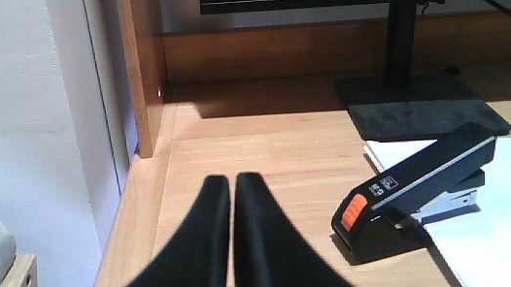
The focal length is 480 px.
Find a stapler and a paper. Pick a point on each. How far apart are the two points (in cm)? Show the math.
Stapler: at (380, 221), depth: about 39.0 cm
Paper: at (496, 248), depth: about 39.2 cm
Gap in the image plane: about 9.8 cm
Depth gap = 39.2 - 39.0 = 0.2 cm
Total distance = sqrt(gap in the image plane^2 + depth gap^2) = sqrt(9.8^2 + 0.2^2) = 9.8 cm
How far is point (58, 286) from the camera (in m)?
0.64
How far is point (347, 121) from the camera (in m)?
0.62
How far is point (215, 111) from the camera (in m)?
0.68
